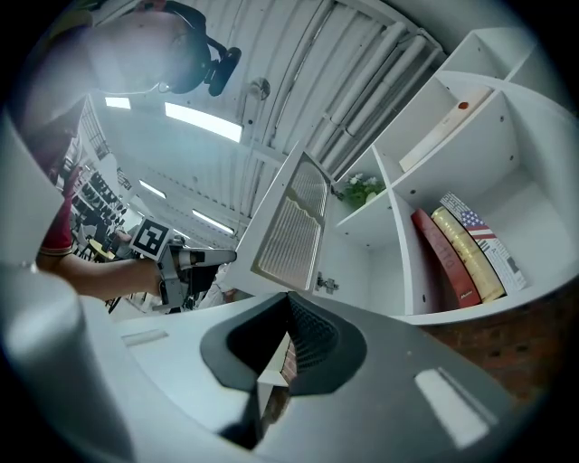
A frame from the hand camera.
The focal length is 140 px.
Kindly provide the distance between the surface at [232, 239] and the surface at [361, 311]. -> 4.48 metres
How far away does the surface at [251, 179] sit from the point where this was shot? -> 2.23 metres
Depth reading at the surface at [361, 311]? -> 0.07 metres
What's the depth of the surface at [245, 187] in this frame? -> 2.42 metres
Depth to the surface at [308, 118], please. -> 1.26 metres
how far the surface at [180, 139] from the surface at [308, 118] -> 2.23 metres
